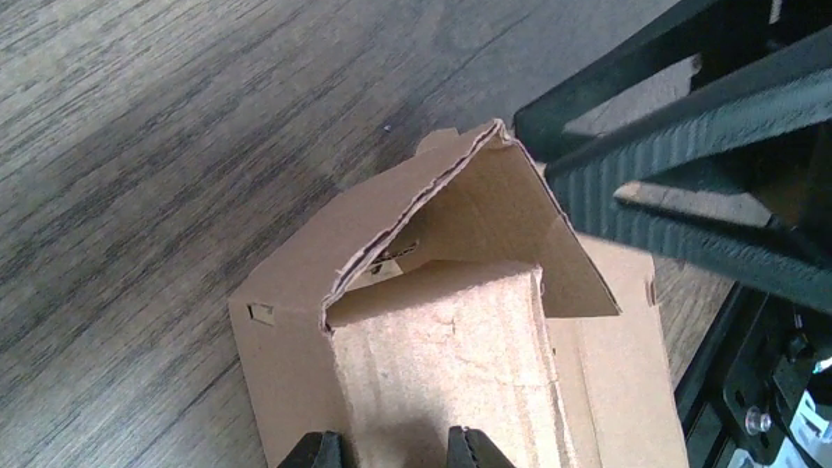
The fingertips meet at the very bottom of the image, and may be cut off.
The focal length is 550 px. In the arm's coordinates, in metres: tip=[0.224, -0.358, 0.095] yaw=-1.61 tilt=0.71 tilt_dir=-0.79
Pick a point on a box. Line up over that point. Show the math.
Box: pixel (439, 299)
Spot straight below the gripper: (394, 462)
Error right in the picture ≈ 0.008 m
Error up in the picture ≈ 0.028 m
Picture right, in the arm's axes = (cos(yaw), sin(yaw)) = (cos(-1.61), sin(-1.61)) = (-0.039, -0.999)
Picture up, in the arm's axes = (-sin(yaw), cos(yaw)) = (0.999, -0.039)
Move = error right × picture right + error up × picture up = 0.008 × (-0.039, -0.999) + 0.028 × (0.999, -0.039) = (0.028, -0.009) m
Target = tip + move = (0.224, -0.358) + (0.028, -0.009) = (0.252, -0.367) m
Length of the move = √(0.028² + (-0.009)²) = 0.029 m
Already lined up (within 0.02 m)? 0.029 ≥ 0.02, so no
